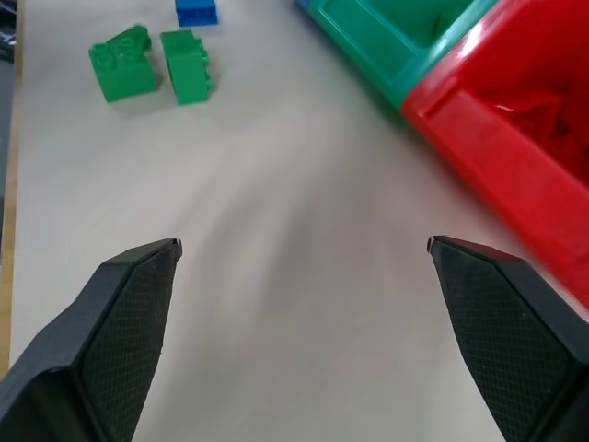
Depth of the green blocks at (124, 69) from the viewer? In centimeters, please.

21.1cm

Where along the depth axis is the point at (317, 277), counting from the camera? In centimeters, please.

15.1cm

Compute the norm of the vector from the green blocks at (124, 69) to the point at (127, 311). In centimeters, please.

18.9cm

